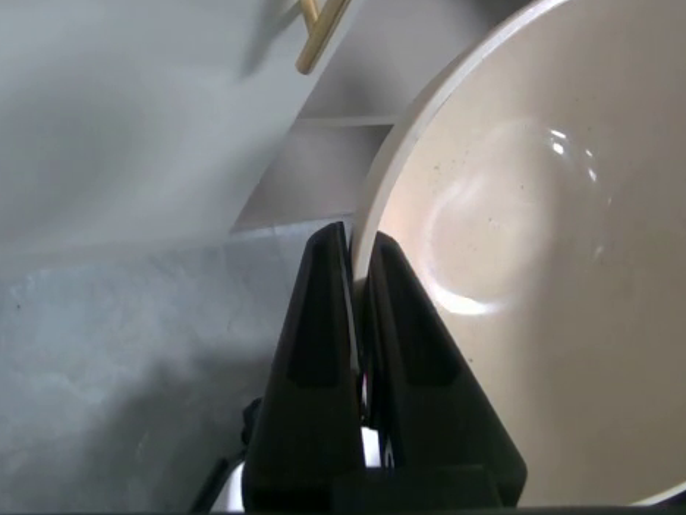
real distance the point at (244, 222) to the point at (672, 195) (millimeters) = 605
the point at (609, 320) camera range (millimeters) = 169
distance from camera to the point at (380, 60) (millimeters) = 530
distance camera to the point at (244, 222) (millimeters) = 706
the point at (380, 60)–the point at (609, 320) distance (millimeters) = 436
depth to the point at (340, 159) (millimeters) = 806
